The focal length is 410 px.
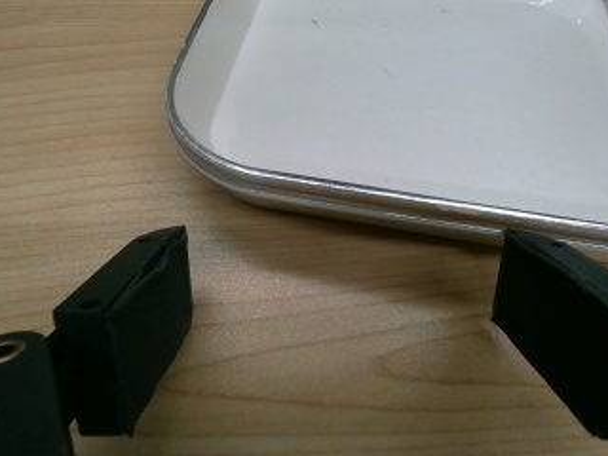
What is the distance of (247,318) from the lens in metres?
0.103

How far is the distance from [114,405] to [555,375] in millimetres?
73

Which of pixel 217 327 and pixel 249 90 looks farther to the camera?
pixel 249 90

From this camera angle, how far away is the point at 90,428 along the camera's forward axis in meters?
0.065

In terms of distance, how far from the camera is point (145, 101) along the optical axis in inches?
5.44

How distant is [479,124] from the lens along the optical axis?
0.134m

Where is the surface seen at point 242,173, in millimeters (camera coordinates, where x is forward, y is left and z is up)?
(99, 15, 13)

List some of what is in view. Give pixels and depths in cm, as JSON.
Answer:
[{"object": "tray", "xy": [432, 204], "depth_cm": 9.0}]

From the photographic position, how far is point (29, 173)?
4.77 inches

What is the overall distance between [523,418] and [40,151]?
151 millimetres

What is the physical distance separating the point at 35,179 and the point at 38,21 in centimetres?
7.7

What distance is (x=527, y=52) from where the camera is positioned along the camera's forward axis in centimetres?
15.3

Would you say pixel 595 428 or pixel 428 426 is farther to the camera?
pixel 428 426

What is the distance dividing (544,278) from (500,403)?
0.129ft

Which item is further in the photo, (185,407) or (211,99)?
(211,99)

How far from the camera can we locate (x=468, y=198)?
4.69 inches

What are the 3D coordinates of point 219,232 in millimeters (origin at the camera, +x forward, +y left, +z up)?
(115, 23, -1)

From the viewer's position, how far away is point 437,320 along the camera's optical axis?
10.5 centimetres
